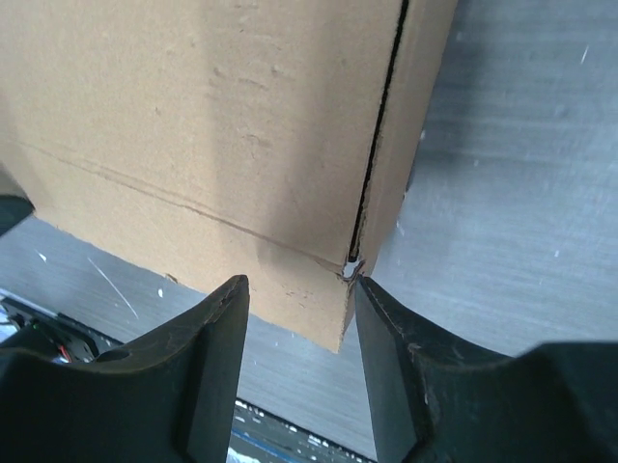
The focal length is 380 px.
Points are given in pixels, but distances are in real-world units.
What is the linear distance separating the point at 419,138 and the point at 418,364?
0.407 feet

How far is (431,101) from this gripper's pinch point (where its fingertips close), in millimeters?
95

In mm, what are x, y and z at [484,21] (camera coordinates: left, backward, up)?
(-67, -139, 80)

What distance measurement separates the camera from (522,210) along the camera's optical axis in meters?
0.167

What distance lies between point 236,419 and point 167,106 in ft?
1.223

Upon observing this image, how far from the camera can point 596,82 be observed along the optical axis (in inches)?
5.27

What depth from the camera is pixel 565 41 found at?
13.2 cm

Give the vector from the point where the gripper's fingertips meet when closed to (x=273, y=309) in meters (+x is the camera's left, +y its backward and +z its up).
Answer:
(0.011, -0.014, -0.014)

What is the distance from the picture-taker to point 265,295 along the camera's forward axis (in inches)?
6.34

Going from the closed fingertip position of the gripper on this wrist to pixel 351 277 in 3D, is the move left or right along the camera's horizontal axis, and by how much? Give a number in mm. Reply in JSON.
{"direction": "right", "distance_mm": 19}

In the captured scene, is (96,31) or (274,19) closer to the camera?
(274,19)

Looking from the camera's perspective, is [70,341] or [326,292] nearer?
[326,292]

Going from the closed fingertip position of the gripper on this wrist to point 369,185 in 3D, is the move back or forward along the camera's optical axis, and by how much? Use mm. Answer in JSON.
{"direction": "back", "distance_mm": 37}

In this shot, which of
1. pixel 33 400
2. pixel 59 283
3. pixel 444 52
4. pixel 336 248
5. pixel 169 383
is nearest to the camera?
pixel 33 400

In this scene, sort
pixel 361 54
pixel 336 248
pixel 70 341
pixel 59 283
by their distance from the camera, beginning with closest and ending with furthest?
pixel 361 54
pixel 336 248
pixel 59 283
pixel 70 341

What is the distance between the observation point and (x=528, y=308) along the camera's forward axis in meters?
0.190

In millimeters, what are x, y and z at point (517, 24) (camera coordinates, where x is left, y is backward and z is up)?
(-77, -136, 77)

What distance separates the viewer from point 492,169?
164 mm

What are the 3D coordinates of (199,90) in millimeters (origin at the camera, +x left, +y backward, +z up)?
(34, -122, 47)

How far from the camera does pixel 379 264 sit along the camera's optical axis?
8.60 inches

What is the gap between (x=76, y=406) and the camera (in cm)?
4.5

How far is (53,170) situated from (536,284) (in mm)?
250

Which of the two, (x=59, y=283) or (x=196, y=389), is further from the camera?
(x=59, y=283)

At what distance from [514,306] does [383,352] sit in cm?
13.3

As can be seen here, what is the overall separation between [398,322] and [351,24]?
2.94 inches

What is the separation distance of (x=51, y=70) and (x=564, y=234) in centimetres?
22.6

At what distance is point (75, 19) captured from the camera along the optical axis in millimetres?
137
